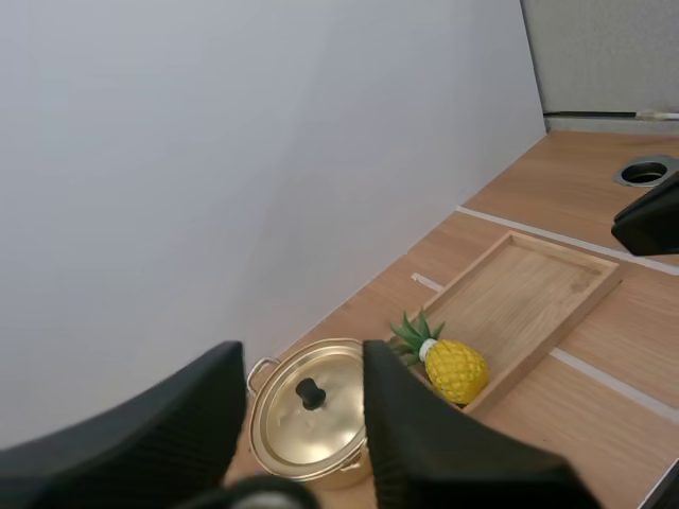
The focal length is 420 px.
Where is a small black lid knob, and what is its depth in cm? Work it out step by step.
Pixel: (312, 395)
Edges: (298, 383), (321, 405)
Apparent span = √((321 - 298)² + (405 - 383)²) = 32 px
Real span ≈ 3.4 cm
Depth = focal length × real span / apparent span = 420 × 3.4 / 32 = 44.6 cm
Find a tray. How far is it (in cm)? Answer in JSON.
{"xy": [517, 301], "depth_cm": 52.3}
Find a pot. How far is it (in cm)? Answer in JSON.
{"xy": [308, 426], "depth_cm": 43.4}
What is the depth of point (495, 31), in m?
0.682
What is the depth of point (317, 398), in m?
0.444
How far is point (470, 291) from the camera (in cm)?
57.2
